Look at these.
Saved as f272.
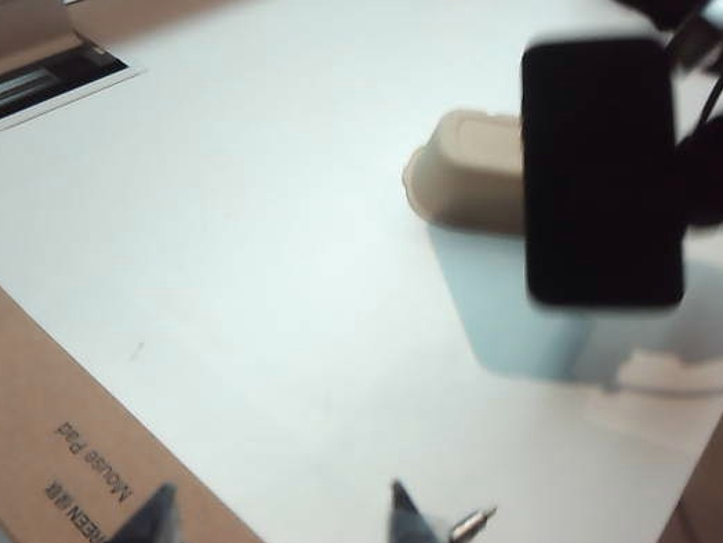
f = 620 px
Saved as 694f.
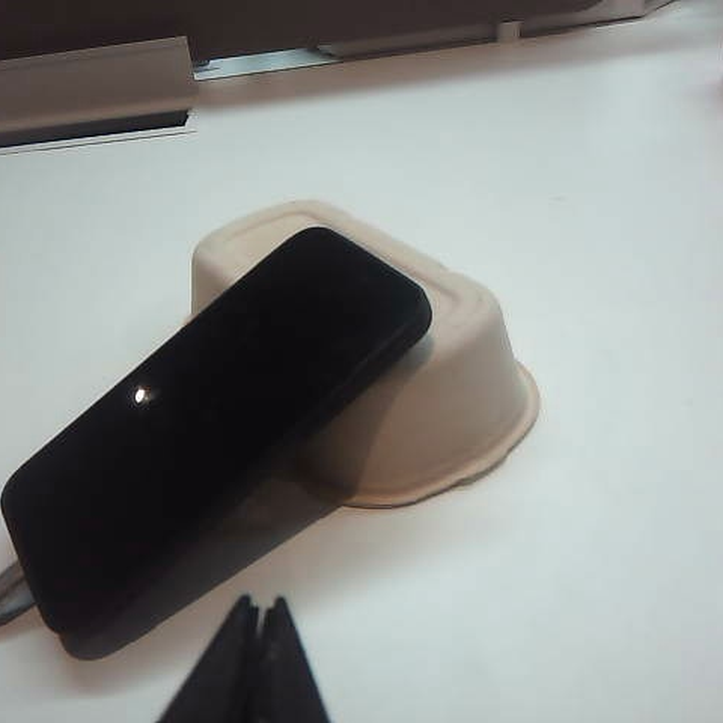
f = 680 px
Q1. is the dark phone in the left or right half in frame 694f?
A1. left

